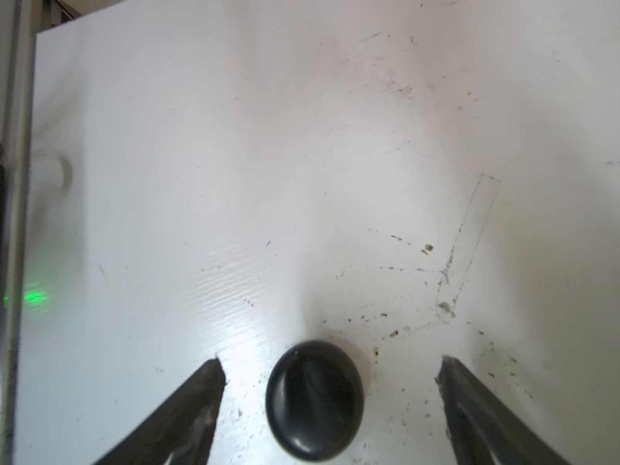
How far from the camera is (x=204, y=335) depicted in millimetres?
161

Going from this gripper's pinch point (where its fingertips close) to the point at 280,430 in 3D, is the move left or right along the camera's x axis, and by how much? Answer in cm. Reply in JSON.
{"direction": "left", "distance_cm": 2.0}

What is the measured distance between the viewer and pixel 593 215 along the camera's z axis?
13.6 centimetres

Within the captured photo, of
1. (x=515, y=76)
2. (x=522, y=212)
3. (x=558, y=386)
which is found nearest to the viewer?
(x=558, y=386)

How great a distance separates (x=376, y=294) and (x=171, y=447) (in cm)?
10.8

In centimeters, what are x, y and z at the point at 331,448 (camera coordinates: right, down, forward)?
(1.0, 9.1, 11.9)

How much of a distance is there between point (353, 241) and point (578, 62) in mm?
191

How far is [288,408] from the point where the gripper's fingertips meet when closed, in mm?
44

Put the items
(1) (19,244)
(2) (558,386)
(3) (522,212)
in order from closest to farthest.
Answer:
(2) (558,386) → (3) (522,212) → (1) (19,244)

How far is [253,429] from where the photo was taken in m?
0.14

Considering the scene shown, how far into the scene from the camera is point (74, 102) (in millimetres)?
237

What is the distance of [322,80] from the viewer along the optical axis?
19.4 cm

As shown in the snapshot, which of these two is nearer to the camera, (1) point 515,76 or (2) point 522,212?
(2) point 522,212

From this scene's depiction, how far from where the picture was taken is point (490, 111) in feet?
0.54

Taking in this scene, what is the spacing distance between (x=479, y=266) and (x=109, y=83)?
1.043 feet

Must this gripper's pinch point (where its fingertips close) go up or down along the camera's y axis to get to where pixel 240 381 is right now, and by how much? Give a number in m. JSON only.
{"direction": "down", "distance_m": 0.029}

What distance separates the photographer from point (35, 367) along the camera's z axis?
177 mm

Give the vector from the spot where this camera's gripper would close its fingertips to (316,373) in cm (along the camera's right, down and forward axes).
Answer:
(-0.3, 1.5, 3.1)

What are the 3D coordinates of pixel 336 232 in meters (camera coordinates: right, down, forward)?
(0.017, 0.000, 0.162)

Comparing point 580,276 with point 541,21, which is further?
point 541,21

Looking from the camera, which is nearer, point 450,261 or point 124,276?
point 450,261

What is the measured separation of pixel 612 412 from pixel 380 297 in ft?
0.38

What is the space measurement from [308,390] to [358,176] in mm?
118

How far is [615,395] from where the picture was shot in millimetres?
115

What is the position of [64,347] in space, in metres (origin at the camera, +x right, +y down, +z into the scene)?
(-0.154, 0.067, 0.177)

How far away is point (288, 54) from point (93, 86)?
17.4 cm

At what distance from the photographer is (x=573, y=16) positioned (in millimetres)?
170
